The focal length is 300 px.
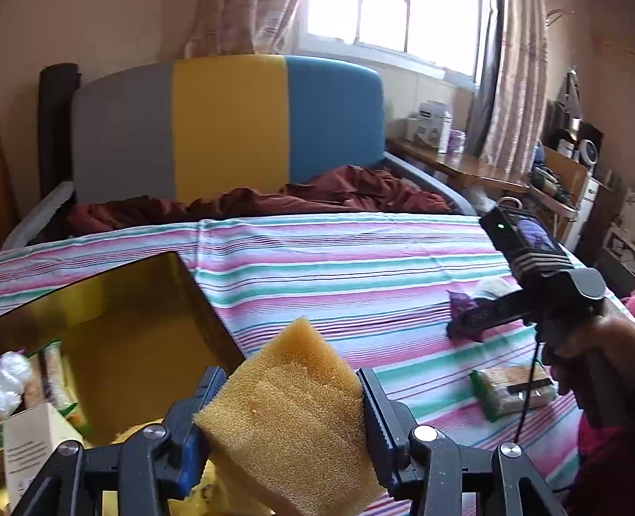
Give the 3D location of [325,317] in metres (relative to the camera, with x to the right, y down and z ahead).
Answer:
(0.009, 0.064, 0.319)

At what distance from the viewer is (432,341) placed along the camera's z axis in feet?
1.01

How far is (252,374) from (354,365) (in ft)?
0.64

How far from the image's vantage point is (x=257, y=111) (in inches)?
35.41

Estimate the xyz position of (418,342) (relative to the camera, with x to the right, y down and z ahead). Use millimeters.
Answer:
(109, 88, 304)

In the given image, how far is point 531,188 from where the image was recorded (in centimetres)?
146.9

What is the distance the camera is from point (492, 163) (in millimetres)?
1500

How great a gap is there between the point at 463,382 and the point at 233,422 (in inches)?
10.30

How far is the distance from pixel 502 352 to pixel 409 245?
0.24 meters

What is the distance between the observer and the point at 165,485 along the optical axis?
0.167ft

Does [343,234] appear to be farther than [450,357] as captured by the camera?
Yes

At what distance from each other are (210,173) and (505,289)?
0.88m

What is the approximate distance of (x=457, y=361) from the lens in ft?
0.94

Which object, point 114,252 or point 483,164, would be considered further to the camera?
point 483,164

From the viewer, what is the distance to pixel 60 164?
75.8 cm

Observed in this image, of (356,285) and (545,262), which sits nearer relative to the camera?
(545,262)

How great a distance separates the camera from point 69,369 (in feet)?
0.69

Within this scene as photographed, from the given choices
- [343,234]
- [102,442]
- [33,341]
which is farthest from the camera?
[343,234]

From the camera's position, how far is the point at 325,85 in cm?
94.9

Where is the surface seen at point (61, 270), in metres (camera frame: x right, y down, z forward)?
(-0.384, 0.006, 0.338)

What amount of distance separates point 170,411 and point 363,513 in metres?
0.17

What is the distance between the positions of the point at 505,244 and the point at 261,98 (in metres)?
0.91

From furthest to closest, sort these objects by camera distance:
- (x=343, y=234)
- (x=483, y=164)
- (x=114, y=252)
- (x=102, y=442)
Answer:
(x=483, y=164) → (x=343, y=234) → (x=114, y=252) → (x=102, y=442)
